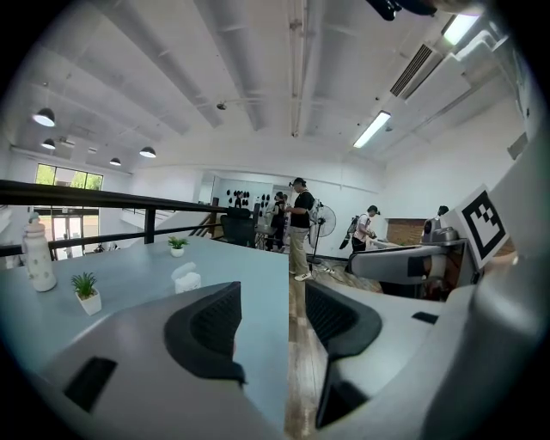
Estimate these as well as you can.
foreground pick, the point at 208,239 vs the point at 240,110:
point at 208,239
depth to the point at 342,265 (centimetres):
301
farther from camera (the point at 343,161 vs the point at 266,253):
point at 343,161
line length the point at 220,177 to the point at 358,208 (centimetres):
510
measured depth of the point at 358,208 (centimetres):
330
the point at 220,177 depth from viewpoint (centimetres):
499
